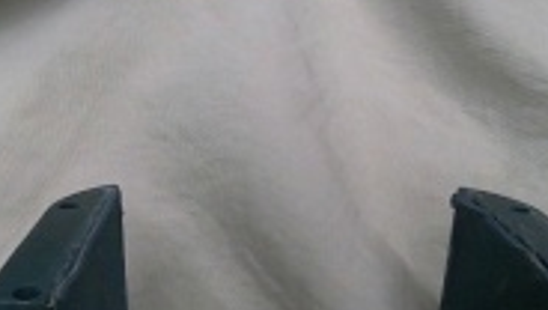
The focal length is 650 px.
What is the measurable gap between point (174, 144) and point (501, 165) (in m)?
0.078

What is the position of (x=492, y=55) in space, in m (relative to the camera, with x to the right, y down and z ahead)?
(0.053, -0.024, 0.165)

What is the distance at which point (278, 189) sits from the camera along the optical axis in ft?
0.490

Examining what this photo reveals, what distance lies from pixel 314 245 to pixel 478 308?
52 mm

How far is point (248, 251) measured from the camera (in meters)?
0.147

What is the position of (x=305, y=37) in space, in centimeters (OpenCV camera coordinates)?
(0.8, -3.0, 17.3)

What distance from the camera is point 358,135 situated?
15.8 centimetres

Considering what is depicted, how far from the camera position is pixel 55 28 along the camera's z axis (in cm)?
18.1

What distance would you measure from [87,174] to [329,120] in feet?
0.199

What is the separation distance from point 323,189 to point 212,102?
3.5 centimetres

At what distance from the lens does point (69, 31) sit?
0.178 metres

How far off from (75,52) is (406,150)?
90mm

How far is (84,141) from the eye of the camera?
0.532 ft

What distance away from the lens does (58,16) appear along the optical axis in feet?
0.600

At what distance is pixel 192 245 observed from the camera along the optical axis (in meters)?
0.146

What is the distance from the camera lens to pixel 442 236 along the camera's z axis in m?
0.148

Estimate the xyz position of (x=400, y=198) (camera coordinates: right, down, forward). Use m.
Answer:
(0.029, 0.010, 0.152)

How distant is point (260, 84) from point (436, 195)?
5.1 cm
